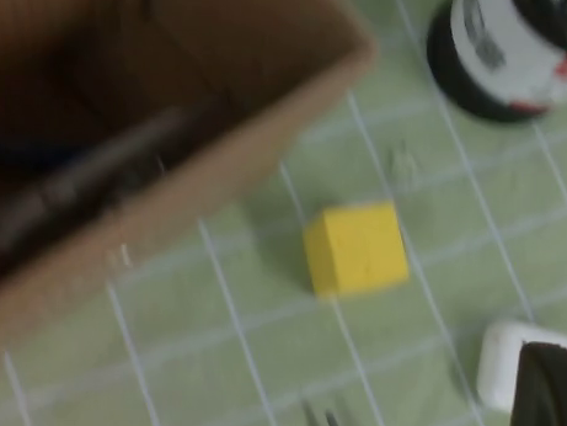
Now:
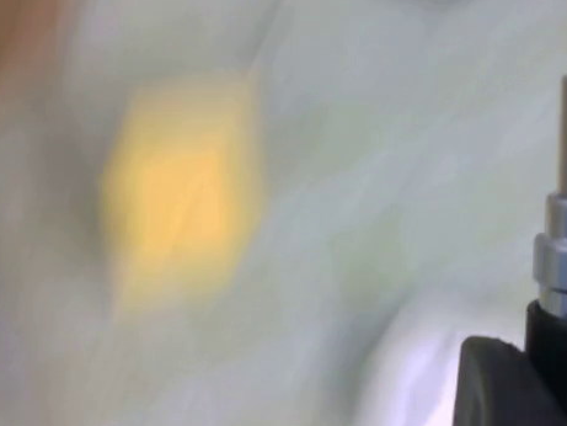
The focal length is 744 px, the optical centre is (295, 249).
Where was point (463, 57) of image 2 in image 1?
[538, 146]
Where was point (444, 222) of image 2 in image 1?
[526, 259]
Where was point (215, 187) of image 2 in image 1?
[395, 230]
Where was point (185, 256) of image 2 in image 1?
[376, 274]
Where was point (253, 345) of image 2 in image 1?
[399, 339]
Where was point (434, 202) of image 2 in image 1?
[519, 245]
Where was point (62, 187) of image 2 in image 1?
[277, 228]
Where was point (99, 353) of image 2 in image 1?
[300, 341]
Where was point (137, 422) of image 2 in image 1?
[324, 388]
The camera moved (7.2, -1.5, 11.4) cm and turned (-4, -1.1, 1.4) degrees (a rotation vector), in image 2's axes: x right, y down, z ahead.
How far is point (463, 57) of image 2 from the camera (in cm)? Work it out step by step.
Same point in image 1: (538, 146)
Lens distortion: small
Without the rotation = (538, 146) rotated by (4, 1.1, -1.4) degrees = (554, 85)
Parallax in x = 554 − 463 = 91 px
Pixels from centre = 554 − 295 = 259 px
Depth = (focal length × move right − pixels from centre × move ahead) ÷ parallax = (744 × 7.2 − 259 × 11.4) ÷ 91 = (5356.8 − 2952.6) ÷ 91 = 2404.2 ÷ 91 = 26.4 cm
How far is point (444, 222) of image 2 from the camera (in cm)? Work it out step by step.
Same point in image 1: (526, 259)
Lens distortion: small
Without the rotation = (526, 259) rotated by (4, 1.1, -1.4) degrees = (542, 201)
Parallax in x = 542 − 444 = 98 px
Pixels from centre = 542 − 295 = 247 px
Depth = (focal length × move right − pixels from centre × move ahead) ÷ parallax = (744 × 7.2 − 247 × 11.4) ÷ 98 = (5356.8 − 2815.8) ÷ 98 = 2541 ÷ 98 = 25.9 cm
